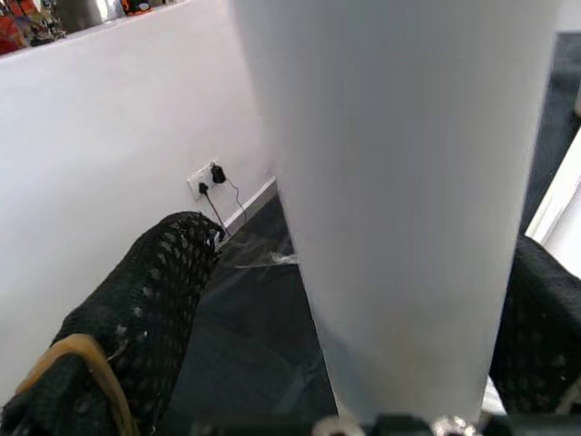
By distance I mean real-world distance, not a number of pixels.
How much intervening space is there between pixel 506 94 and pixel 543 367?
0.159ft

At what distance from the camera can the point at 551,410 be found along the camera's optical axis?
0.06 meters

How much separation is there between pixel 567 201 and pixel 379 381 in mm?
383

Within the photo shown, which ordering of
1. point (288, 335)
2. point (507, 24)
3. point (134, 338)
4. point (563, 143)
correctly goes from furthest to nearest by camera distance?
point (563, 143) > point (288, 335) > point (134, 338) > point (507, 24)

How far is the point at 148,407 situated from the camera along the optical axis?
63mm

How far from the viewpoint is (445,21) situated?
3.6 cm

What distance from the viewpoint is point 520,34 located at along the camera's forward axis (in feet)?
0.12

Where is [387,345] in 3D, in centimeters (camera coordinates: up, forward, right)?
(-2.3, 6.2, 1.6)

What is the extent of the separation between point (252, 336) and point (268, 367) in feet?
0.11

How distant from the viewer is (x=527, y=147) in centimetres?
4.9

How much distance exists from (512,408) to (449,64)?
68 millimetres

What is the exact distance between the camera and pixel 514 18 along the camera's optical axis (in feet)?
0.12

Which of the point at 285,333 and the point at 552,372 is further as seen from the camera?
the point at 285,333

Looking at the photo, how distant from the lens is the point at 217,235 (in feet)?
0.33

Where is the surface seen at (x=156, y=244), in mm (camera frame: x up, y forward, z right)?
(-7, 75, -27)

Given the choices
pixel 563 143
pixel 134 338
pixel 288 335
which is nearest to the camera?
pixel 134 338

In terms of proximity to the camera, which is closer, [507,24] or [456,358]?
[507,24]

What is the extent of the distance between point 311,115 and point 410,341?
0.132ft

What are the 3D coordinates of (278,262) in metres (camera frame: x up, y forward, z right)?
(-0.051, 0.378, -0.012)

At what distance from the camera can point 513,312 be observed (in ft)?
0.23

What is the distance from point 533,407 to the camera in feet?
0.21

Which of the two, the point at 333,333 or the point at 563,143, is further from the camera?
the point at 563,143
